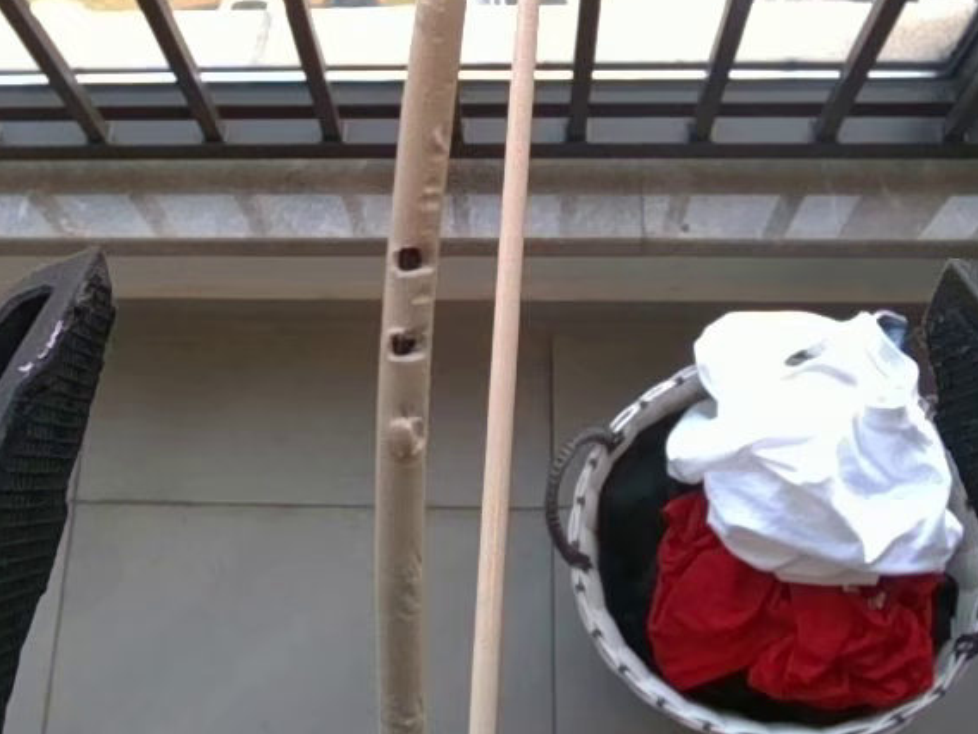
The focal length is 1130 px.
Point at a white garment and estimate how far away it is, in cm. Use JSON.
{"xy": [808, 447], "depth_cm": 92.8}
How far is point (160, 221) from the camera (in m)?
1.218
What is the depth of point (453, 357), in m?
1.403
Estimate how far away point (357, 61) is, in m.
1.103
